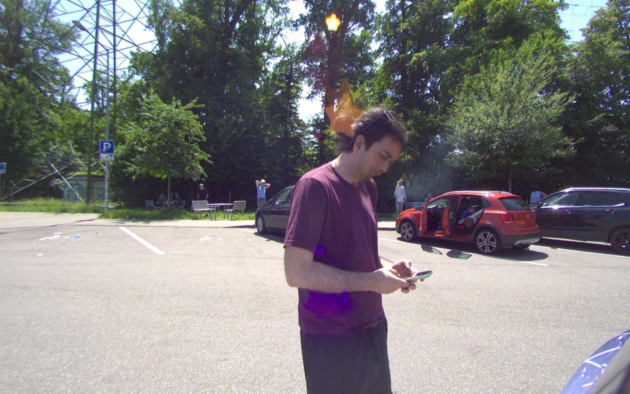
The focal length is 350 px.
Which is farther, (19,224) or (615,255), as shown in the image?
(19,224)

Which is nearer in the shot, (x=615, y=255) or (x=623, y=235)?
(x=615, y=255)

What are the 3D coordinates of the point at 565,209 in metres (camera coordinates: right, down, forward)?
(6.81, 0.32, 9.42)

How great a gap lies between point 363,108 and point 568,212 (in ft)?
34.2

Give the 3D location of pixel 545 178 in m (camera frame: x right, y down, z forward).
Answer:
(13.46, -1.07, 20.23)

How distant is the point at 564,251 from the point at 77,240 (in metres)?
12.9

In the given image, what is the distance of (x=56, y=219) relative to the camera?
52.4ft

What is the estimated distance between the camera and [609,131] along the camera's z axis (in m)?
18.6

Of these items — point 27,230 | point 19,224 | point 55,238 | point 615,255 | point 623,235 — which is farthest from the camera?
point 19,224

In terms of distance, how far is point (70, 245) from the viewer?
356 inches

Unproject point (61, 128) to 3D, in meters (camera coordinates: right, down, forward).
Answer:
(-37.59, -9.86, 51.65)

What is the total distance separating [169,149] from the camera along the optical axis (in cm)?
1796

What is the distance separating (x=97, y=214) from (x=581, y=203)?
21528 millimetres

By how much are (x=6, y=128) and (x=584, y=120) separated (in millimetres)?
39610

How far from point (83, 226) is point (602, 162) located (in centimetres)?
2609

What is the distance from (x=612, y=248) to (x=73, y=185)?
147 feet

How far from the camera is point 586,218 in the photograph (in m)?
9.09

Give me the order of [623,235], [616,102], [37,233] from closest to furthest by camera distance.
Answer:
1. [623,235]
2. [37,233]
3. [616,102]

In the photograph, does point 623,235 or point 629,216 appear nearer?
point 629,216

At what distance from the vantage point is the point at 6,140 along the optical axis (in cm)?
2665

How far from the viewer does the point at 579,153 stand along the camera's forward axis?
62.1ft

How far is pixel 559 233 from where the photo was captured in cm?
953

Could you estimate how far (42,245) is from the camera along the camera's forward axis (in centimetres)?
907
